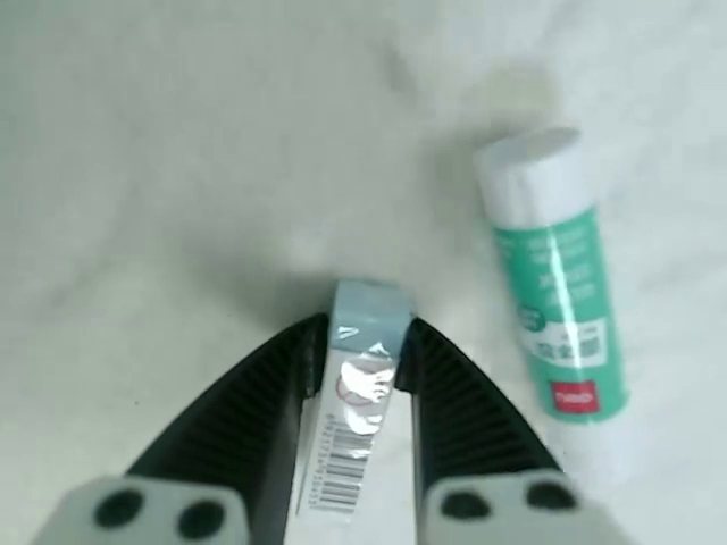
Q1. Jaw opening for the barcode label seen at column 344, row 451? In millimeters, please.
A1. Around 12 millimeters.

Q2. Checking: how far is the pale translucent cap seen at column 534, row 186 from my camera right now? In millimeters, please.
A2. Around 108 millimeters.

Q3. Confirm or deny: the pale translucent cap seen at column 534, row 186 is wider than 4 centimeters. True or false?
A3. False.

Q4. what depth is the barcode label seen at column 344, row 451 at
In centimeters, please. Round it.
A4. Around 13 centimeters.

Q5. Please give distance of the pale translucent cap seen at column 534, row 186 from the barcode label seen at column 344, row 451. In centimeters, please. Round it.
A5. Around 8 centimeters.

